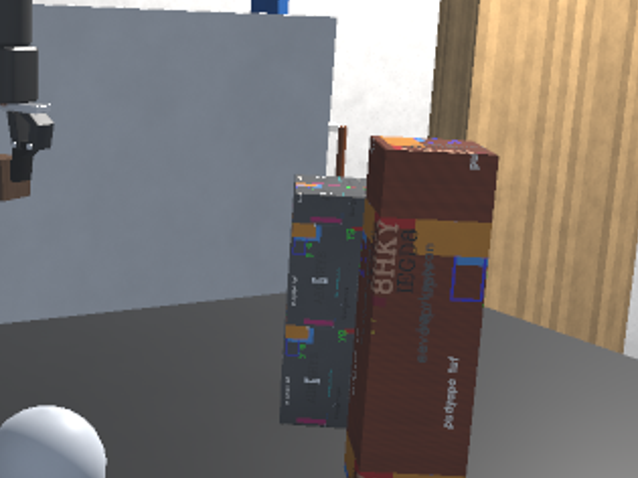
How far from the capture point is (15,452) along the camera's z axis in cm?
60.8

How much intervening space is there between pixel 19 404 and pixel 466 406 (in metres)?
0.328

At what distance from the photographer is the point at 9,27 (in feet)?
2.891

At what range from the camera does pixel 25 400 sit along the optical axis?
0.831m

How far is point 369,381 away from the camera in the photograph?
2.224 ft

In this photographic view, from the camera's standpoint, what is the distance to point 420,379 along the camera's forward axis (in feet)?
2.233

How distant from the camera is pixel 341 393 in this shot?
0.822m

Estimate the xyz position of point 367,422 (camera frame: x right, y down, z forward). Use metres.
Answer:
(0.028, 0.106, 0.683)

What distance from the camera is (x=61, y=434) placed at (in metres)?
0.616

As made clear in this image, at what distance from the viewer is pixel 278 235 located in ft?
4.558

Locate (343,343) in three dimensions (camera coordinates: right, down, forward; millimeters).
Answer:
(16, 72, 815)

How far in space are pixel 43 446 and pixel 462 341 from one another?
242 mm
